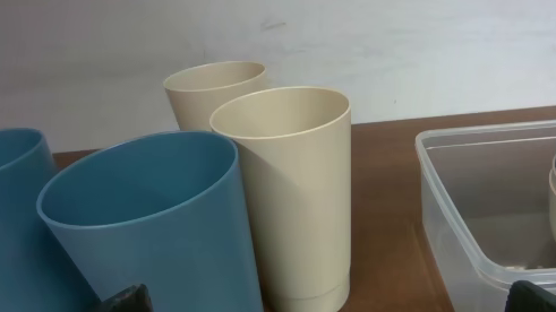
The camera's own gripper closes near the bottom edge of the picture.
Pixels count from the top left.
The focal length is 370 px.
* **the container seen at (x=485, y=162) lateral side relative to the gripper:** right
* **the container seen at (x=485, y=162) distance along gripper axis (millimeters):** 257
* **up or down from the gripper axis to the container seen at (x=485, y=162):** down
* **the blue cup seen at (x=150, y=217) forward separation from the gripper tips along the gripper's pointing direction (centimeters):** 6.2
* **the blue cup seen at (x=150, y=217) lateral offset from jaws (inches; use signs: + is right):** -3.1
